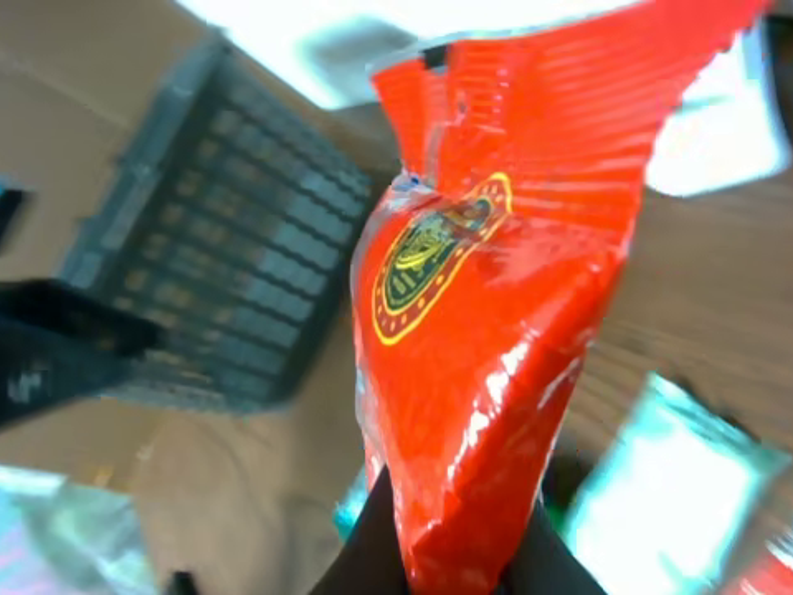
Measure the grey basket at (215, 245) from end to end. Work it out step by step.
Real size ≈ 34.9 cm
Edge pixels: (138, 400), (295, 117)
Apparent size = √((295 − 138)² + (400 − 117)²) = 324 px
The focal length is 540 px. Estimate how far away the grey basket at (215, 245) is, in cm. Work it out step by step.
Depth = focal length × real size ÷ apparent size = 540 × 34.9 ÷ 324 = 58.2 cm
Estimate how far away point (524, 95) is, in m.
0.09
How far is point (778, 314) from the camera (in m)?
0.33
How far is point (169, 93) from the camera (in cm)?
72.7
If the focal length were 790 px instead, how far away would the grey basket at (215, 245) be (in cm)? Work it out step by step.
Depth = focal length × real size ÷ apparent size = 790 × 34.9 ÷ 324 = 85.1 cm
